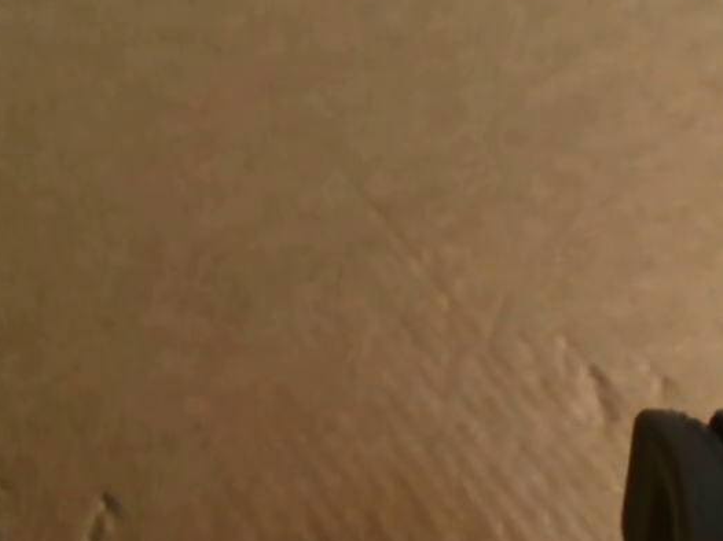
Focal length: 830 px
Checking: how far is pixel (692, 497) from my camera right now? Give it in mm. 88mm
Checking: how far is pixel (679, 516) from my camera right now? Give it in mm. 86mm
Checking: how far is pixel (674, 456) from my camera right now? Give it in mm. 98mm
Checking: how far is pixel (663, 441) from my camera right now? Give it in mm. 103mm
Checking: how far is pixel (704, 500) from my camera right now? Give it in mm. 88mm
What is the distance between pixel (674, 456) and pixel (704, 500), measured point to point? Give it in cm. 1.0cm
